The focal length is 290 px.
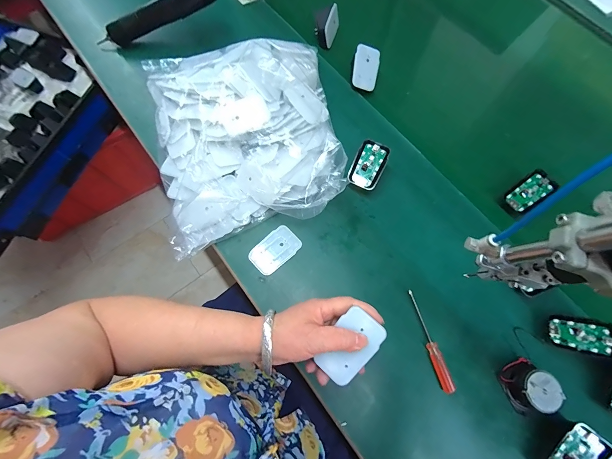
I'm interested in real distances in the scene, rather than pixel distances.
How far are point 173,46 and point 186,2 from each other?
0.329ft

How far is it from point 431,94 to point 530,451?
1.20 meters

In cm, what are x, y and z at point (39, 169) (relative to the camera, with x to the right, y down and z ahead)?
(-64.3, -14.6, 70.0)

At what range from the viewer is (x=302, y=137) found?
44.3cm

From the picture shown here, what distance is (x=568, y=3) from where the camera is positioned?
0.63 meters

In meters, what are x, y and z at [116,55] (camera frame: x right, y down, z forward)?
(-0.335, -0.307, 0.512)

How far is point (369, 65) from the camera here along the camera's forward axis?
0.50 metres

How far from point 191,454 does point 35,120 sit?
3.083ft

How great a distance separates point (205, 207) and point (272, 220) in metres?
0.10

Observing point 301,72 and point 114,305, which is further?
point 301,72

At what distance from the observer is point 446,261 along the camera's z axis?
400 millimetres

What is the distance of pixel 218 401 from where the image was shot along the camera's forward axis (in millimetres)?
267

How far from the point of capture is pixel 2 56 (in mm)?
819

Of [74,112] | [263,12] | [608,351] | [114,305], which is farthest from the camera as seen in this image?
[74,112]

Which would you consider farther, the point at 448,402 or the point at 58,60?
the point at 58,60

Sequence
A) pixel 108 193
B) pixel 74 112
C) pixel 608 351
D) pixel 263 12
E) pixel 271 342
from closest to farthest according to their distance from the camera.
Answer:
pixel 271 342
pixel 608 351
pixel 263 12
pixel 74 112
pixel 108 193

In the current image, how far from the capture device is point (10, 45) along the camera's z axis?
2.667ft

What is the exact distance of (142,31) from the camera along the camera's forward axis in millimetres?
500

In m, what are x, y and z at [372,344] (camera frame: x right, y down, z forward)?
(0.066, 0.113, 0.286)

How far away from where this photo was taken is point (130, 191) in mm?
1171

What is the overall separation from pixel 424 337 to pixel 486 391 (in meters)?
0.10

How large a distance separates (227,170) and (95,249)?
1034 mm

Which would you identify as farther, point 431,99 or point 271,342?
point 431,99
